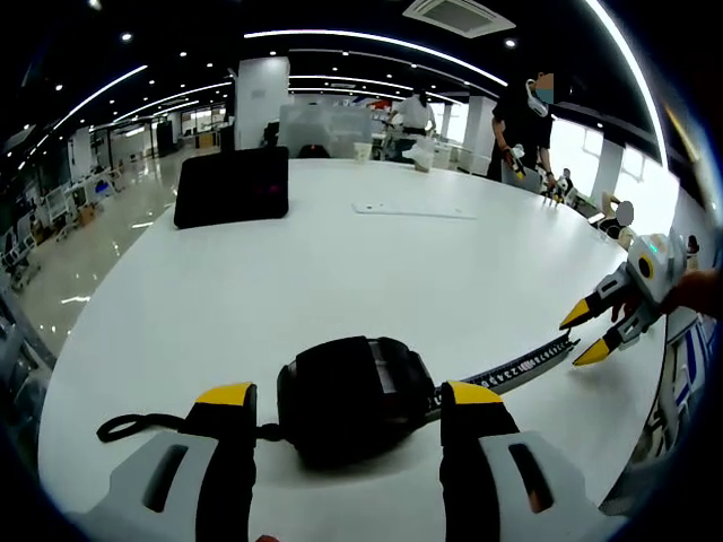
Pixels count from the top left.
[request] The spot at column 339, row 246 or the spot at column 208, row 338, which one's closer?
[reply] The spot at column 208, row 338.
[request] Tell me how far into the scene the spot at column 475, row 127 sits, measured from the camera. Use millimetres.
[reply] 4735 mm.
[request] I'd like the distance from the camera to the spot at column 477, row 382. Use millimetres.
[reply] 179 mm.
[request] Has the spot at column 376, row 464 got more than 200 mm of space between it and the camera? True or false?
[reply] False.
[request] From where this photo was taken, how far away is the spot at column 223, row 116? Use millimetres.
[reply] 4083 mm.
